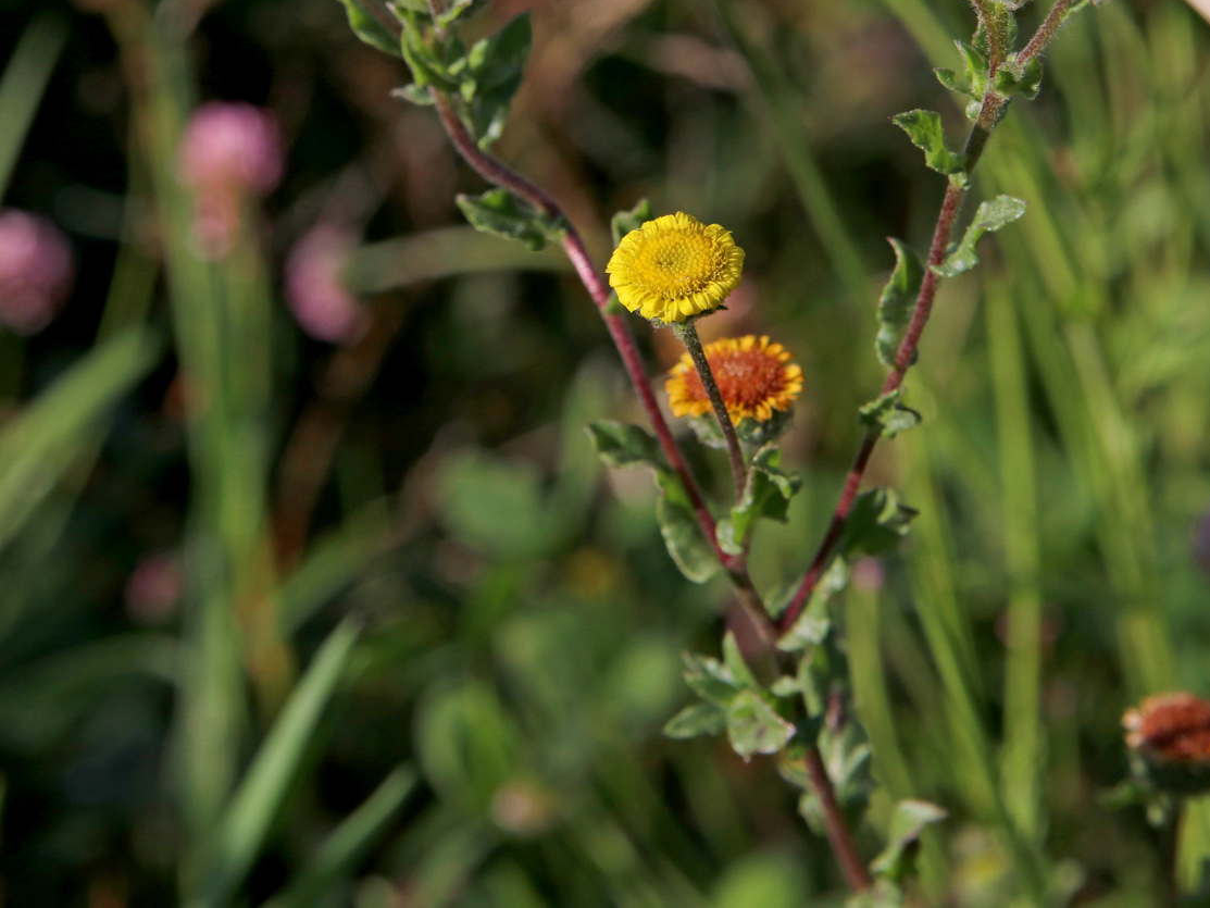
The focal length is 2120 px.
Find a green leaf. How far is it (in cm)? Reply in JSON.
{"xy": [497, 76], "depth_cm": 17.5}
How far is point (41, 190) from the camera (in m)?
0.347
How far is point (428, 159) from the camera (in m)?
0.351
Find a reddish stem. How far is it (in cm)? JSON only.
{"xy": [888, 386], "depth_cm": 17.0}
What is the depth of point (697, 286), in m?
0.158
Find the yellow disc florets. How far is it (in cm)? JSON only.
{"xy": [738, 381], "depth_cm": 17.2}
